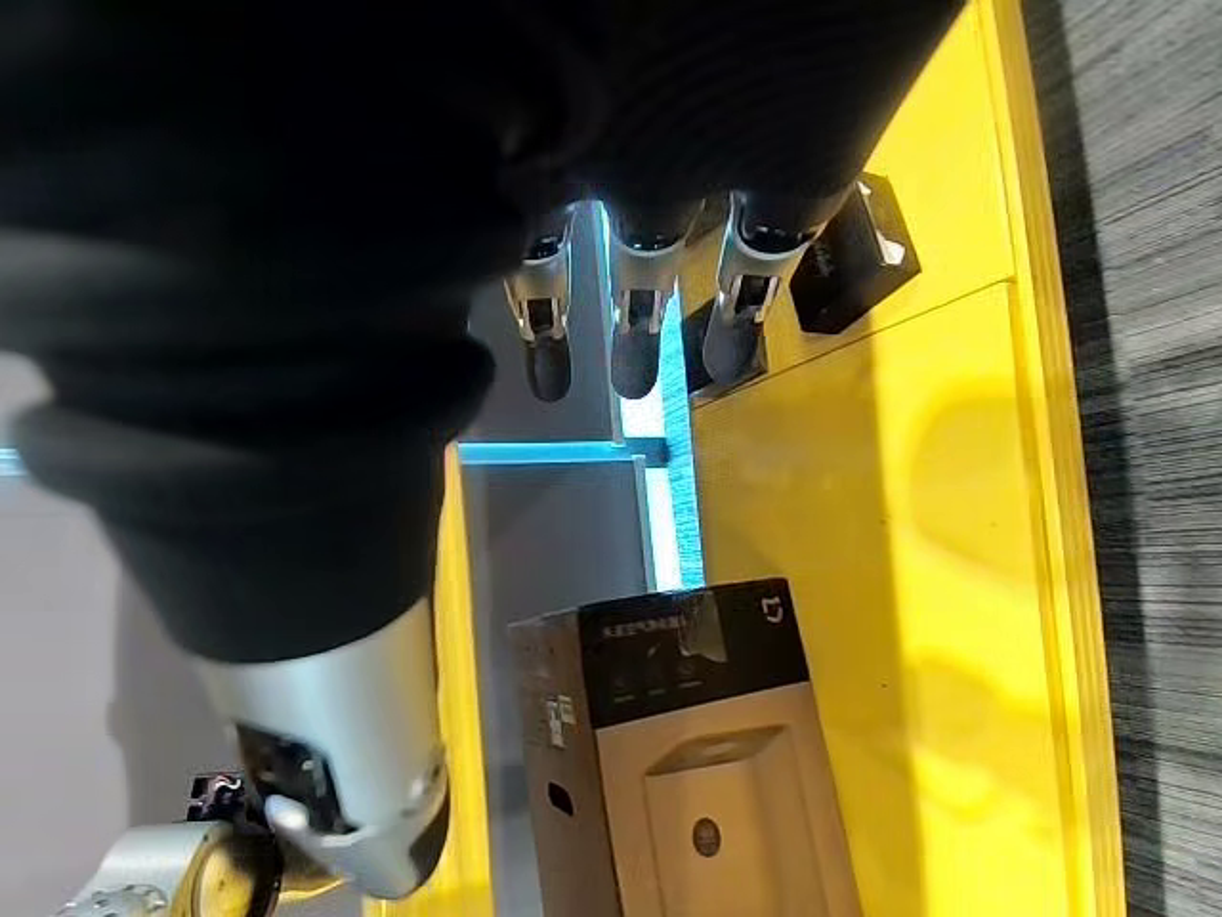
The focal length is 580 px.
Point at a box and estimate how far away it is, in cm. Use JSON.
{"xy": [680, 774], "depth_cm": 54.3}
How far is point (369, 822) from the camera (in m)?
0.096
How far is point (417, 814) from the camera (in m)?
0.103
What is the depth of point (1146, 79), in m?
0.473
